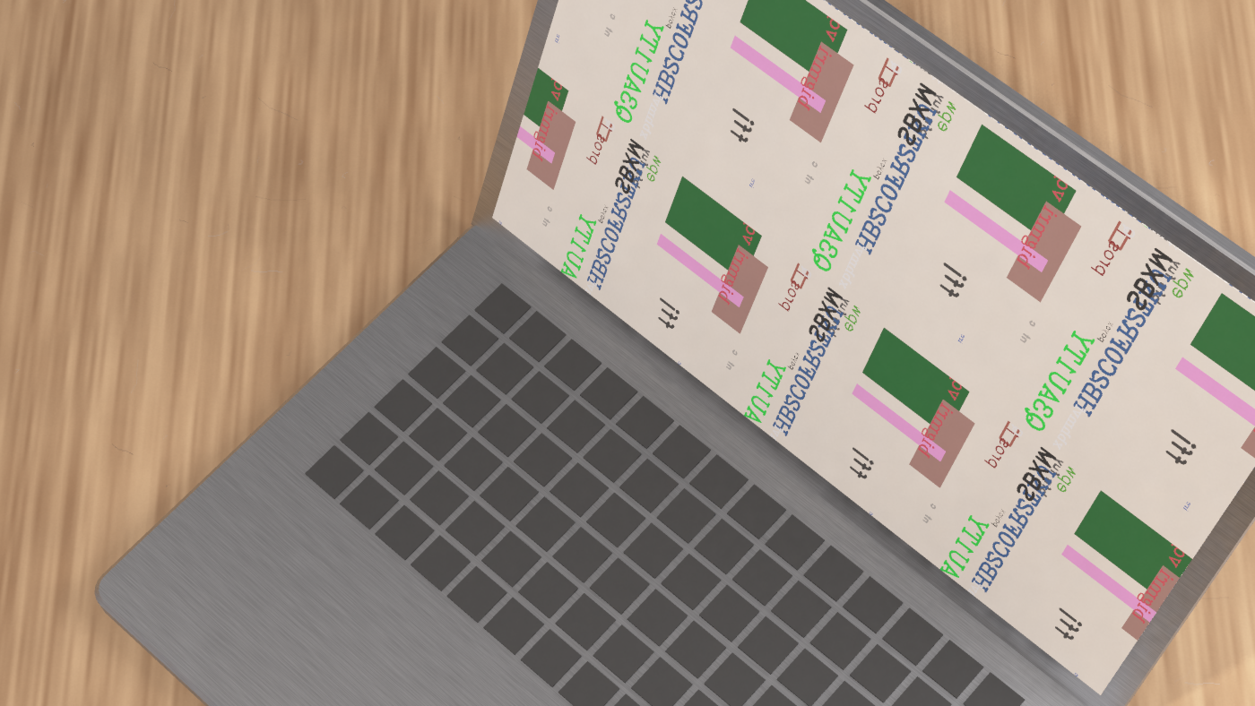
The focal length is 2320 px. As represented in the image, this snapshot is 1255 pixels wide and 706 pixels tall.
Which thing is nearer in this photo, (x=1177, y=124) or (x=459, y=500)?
(x=459, y=500)

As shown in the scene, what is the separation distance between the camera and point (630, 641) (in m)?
0.863

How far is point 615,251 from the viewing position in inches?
35.47

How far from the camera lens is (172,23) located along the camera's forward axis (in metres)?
1.009

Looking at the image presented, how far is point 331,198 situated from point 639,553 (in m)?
0.209

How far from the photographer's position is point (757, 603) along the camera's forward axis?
2.853 ft

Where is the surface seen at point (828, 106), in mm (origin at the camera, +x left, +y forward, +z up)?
(-70, 804, 85)

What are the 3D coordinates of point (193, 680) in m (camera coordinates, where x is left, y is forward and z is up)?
(0.161, 0.861, -0.121)

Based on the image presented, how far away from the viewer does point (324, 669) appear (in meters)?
0.862

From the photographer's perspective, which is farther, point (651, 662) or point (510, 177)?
point (510, 177)

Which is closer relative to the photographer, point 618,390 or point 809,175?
point 809,175

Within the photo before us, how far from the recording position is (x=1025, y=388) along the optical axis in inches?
31.60

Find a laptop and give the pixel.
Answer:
(742, 404)

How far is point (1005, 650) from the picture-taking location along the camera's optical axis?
2.819 ft

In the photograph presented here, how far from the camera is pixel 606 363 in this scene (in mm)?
916

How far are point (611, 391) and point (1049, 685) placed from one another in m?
0.201

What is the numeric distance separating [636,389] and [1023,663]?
182mm

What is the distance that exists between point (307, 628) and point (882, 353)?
23.8 centimetres
